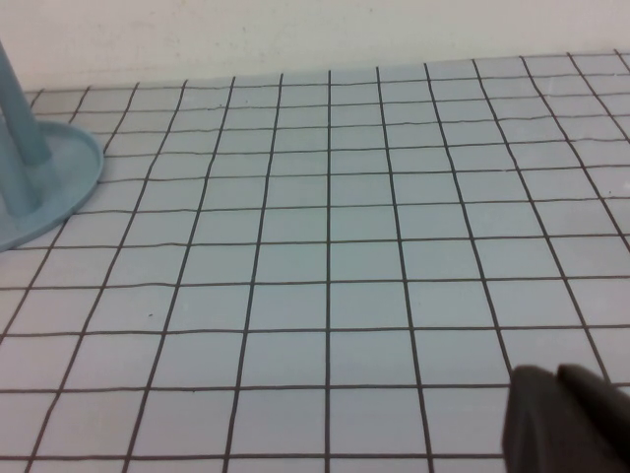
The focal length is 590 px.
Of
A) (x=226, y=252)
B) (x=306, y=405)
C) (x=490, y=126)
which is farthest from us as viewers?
(x=490, y=126)

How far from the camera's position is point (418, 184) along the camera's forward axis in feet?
1.42

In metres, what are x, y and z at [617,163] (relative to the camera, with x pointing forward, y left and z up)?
(0.444, -0.230, 0.060)

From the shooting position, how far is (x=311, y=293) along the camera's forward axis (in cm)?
35.6

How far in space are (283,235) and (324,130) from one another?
133mm

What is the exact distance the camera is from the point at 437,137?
47.8cm

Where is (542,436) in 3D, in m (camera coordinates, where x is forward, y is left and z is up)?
(0.087, -0.034, -0.028)

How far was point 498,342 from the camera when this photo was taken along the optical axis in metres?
0.33

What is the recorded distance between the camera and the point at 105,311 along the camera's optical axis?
0.35 m

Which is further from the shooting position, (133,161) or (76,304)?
(133,161)

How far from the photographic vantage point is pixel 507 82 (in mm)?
540

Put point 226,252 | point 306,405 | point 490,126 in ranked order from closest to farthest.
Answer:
point 306,405, point 226,252, point 490,126

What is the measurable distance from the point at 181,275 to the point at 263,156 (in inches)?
5.41

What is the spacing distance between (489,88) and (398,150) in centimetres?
13.1

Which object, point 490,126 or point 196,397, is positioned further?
point 490,126

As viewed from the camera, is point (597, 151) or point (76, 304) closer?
point (76, 304)

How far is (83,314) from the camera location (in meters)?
0.35

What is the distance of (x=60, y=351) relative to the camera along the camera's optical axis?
1.084ft

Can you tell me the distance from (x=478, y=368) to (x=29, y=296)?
265 mm

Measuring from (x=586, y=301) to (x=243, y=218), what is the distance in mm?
221

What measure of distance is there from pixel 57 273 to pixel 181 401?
0.13 meters

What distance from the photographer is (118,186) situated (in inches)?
17.39

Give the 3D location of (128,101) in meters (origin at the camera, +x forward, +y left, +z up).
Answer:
(0.535, 0.160, 0.127)
